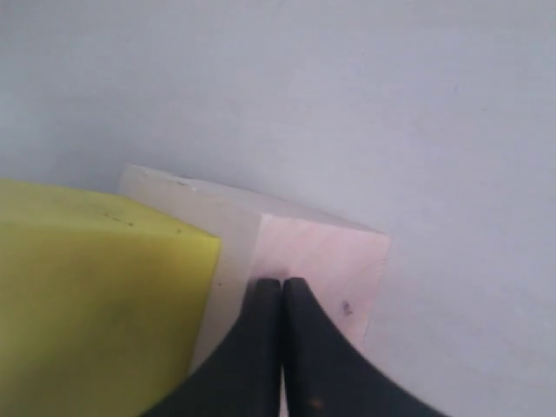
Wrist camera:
(1) Is the large cube at (321,253) in front of the yellow cube at (96,296), as seen from the camera?
Solution: no
(2) Estimate how far the large cube at (321,253) lies from the spot at pixel (467,115) in the physical scene. I need it in centimetres. Just the number.
Solution: 8.1
(3) The spot at pixel (520,229): less than 8 centimetres from camera?
Solution: no
(4) The spot at pixel (29,394) is how far from the camera? I need it in centimetres. Just the number.
Solution: 8.8
